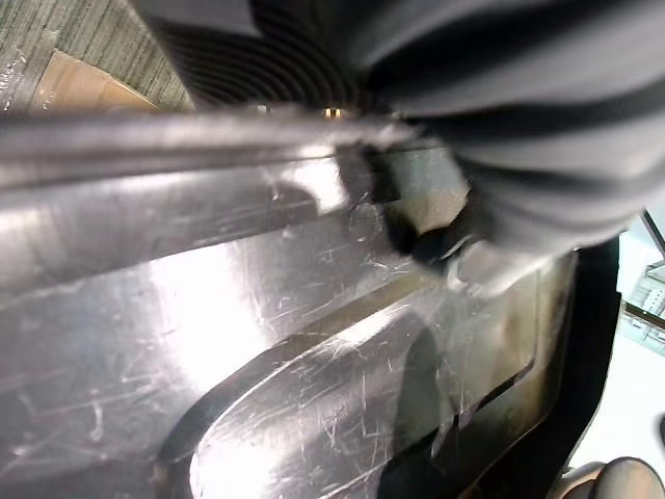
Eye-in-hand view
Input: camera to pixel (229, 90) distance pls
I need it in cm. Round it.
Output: The depth is 11 cm.
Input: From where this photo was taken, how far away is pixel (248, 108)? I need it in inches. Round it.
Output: I'd estimate 3 in.
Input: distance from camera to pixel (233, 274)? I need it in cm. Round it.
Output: 8 cm.
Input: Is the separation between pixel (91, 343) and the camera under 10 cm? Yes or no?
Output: yes
